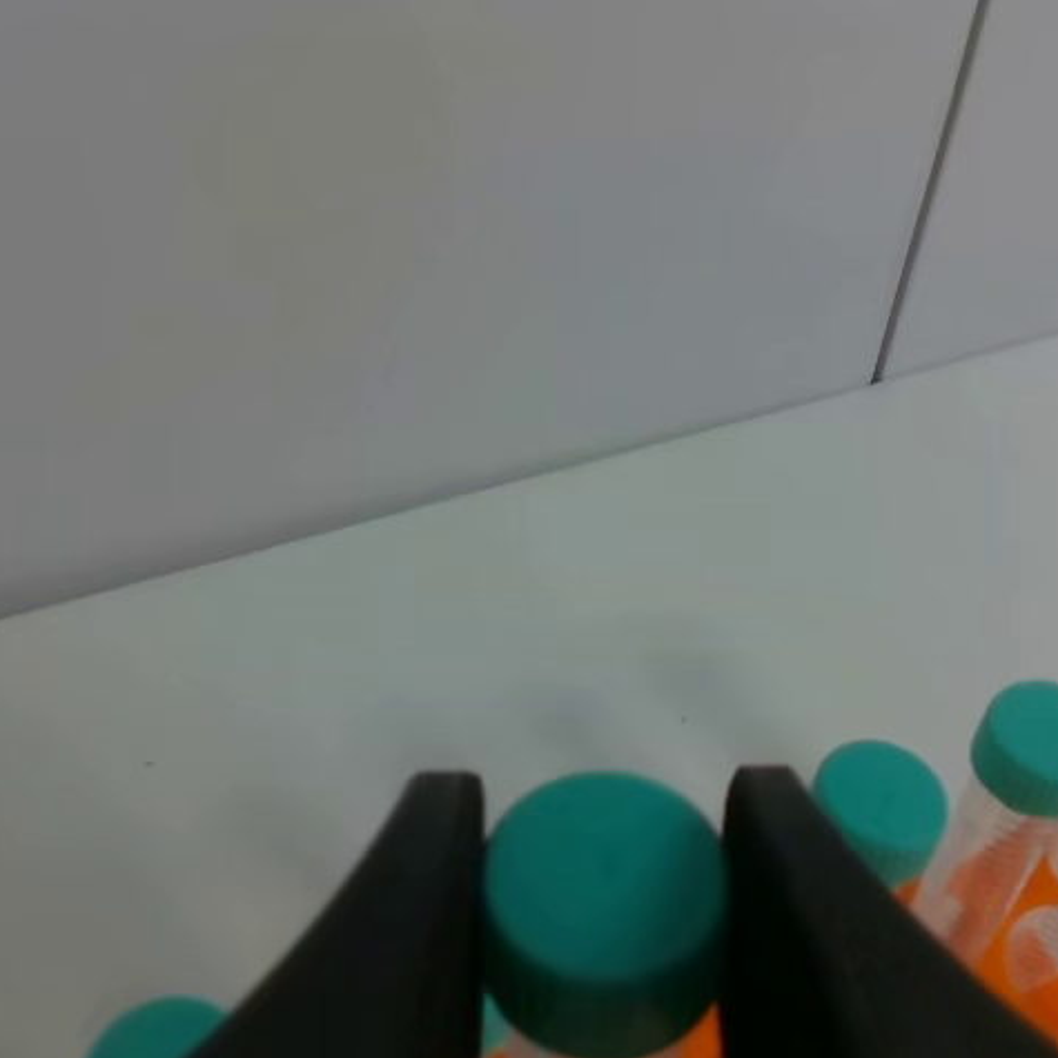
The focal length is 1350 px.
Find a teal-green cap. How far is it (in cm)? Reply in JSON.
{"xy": [604, 874], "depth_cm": 10.5}
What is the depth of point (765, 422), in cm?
47.8
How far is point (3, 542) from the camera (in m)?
0.37
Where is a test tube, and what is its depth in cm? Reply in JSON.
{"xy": [1043, 747], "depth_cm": 22.1}
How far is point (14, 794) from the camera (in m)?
0.34
